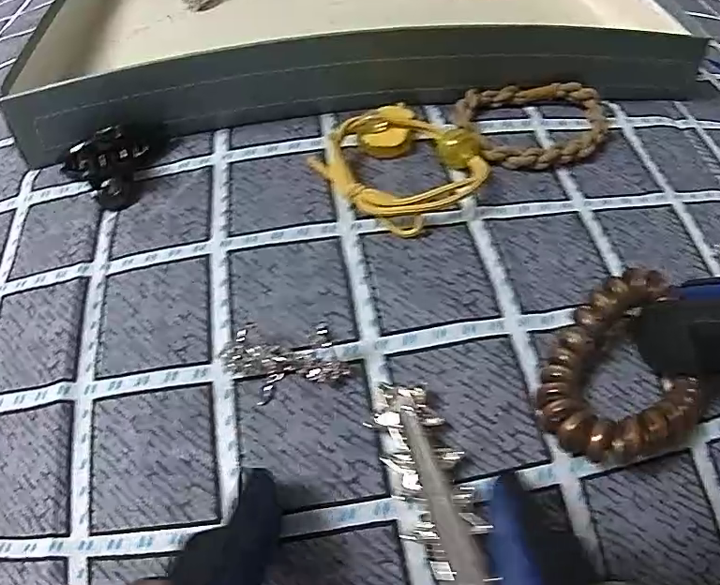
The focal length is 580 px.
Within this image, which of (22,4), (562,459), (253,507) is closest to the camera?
(253,507)

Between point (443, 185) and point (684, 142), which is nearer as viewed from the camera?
point (443, 185)

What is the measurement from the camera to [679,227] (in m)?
0.178

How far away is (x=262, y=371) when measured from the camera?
0.479 feet

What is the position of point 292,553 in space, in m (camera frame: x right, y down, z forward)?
(-0.015, 0.057, 0.117)

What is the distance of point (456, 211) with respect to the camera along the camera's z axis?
0.181 m

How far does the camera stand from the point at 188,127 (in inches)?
8.03

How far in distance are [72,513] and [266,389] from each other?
0.194ft

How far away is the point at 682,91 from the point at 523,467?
0.197 metres

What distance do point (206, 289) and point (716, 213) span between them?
0.585 ft

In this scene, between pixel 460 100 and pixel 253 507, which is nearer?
pixel 253 507

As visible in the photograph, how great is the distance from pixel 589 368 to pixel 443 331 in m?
0.040

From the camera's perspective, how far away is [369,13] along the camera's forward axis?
0.262m

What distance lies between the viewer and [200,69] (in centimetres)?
18.5

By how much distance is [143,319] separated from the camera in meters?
0.157

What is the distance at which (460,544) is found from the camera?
0.380 ft

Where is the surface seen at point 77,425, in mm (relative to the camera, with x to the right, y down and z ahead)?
(-74, 33, 136)

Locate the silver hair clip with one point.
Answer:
(435, 502)
